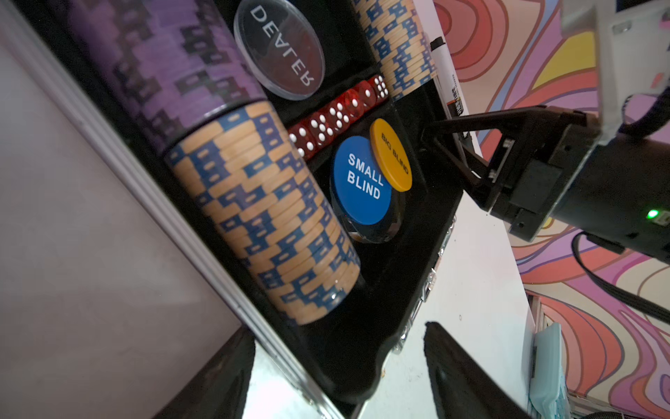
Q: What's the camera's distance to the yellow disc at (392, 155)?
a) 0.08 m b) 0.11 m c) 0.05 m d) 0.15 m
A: d) 0.15 m
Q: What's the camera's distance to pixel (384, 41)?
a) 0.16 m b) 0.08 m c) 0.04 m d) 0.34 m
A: a) 0.16 m
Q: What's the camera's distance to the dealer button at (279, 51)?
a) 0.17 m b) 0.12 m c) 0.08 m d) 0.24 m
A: b) 0.12 m
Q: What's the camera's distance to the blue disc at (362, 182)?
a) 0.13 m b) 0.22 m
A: a) 0.13 m
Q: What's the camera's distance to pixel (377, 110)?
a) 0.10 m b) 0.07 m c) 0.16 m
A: c) 0.16 m
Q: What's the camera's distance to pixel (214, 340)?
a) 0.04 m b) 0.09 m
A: b) 0.09 m
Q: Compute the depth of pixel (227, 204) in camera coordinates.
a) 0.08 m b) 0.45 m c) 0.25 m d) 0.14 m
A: a) 0.08 m
